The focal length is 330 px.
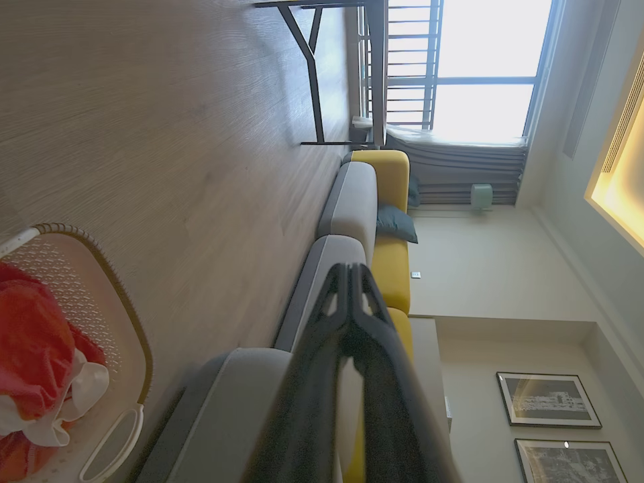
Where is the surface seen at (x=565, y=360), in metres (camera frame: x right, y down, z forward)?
(1.822, 0.902, 2.267)

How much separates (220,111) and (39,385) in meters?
0.801

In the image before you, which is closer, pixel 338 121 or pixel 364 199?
pixel 364 199

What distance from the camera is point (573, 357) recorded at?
7.473 ft

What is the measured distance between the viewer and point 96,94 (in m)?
0.582

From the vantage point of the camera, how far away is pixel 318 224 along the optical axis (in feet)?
6.921

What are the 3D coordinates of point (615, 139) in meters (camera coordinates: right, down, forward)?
(2.287, -0.801, 2.254)

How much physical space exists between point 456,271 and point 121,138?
2702 mm

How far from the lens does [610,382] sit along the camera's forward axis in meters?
2.022

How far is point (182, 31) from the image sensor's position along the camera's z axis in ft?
2.596

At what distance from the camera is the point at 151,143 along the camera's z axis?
2.340 ft

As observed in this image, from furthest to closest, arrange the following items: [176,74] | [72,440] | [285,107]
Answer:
[285,107] > [176,74] > [72,440]

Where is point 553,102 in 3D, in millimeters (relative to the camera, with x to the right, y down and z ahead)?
(2260, -1361, 2906)

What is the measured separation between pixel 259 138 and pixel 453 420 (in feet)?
6.610

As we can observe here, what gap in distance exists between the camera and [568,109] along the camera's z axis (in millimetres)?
2897

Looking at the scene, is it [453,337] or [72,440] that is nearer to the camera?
[72,440]

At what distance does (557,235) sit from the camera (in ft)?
9.887

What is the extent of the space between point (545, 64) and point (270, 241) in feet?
10.821

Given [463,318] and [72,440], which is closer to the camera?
[72,440]

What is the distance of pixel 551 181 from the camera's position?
128.18 inches

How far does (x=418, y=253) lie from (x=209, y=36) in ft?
8.362

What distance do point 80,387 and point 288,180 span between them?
1233 mm

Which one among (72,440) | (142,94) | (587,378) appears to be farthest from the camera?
(587,378)
